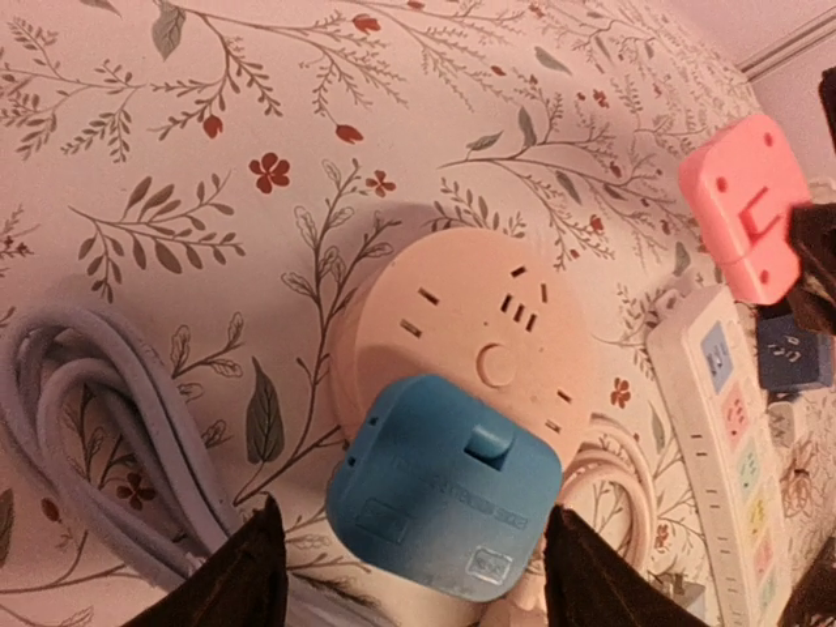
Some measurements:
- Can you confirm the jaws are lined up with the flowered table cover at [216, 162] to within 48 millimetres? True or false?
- False
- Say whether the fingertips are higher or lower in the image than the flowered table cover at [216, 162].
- The fingertips are lower in the image.
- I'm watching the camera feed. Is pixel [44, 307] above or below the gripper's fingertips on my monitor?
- In the picture, pixel [44, 307] is above the gripper's fingertips.
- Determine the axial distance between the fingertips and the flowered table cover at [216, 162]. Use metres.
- Counting only the direction the gripper points, the flowered table cover at [216, 162] is ahead of the jaw tips by 0.097 metres.
